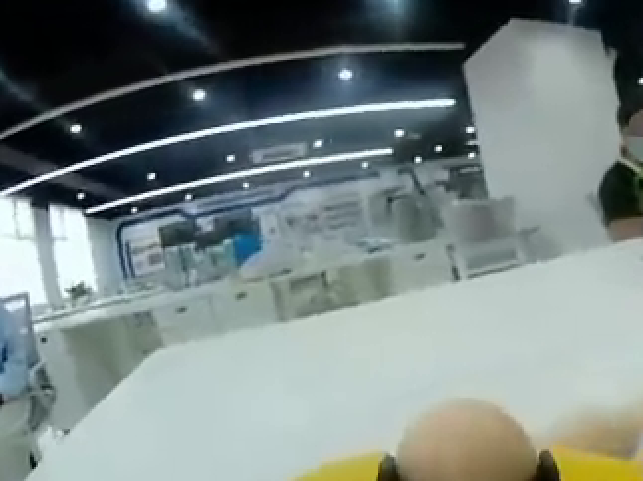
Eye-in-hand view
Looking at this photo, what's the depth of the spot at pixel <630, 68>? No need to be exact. about 3.4 m
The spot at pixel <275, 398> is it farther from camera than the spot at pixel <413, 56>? no
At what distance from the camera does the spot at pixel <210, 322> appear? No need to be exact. about 2.6 m
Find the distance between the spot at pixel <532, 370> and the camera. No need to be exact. about 0.4 m
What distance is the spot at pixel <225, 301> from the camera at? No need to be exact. about 2.6 m
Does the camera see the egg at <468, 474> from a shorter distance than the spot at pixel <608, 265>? yes
